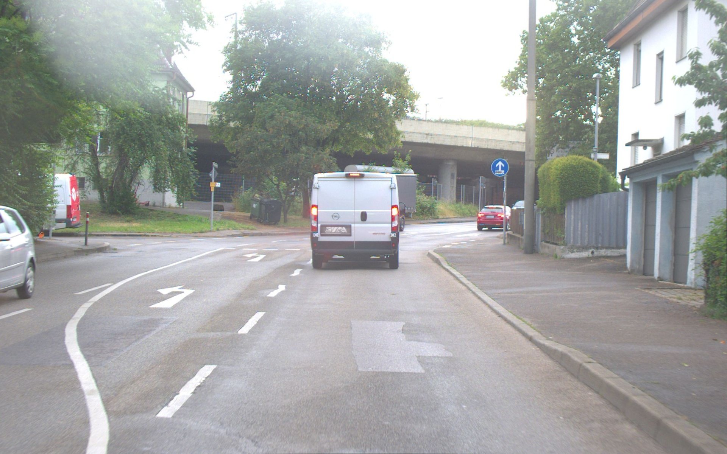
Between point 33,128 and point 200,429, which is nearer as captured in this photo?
point 200,429

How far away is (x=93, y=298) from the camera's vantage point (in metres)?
19.9

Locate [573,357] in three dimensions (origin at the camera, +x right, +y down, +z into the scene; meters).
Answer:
(2.01, 1.27, 12.27)

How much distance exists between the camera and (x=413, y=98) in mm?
77907

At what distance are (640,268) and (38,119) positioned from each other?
15.7 m

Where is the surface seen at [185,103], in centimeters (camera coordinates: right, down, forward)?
(-1009, -680, 7456)

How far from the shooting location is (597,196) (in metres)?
31.9

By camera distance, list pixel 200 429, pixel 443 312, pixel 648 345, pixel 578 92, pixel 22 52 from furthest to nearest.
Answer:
pixel 578 92 > pixel 22 52 > pixel 443 312 > pixel 648 345 > pixel 200 429

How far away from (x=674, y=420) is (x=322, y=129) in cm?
6350

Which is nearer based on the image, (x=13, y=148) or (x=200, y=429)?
(x=200, y=429)

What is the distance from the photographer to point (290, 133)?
70.5m

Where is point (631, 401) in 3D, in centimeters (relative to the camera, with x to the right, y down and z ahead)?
(200, 132, 958)

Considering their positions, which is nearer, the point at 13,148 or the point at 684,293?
the point at 684,293

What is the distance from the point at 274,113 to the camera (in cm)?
7326

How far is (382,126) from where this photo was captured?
7733 centimetres

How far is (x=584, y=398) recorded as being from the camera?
401 inches

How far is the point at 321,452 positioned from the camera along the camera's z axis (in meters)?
7.90

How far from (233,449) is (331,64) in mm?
66400

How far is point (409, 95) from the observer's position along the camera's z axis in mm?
77659

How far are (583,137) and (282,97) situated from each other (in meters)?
18.4

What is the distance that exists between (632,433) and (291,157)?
6269 cm

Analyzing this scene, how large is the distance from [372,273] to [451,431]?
1873cm

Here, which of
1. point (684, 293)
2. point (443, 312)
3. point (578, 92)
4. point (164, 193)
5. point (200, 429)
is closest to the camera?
point (200, 429)
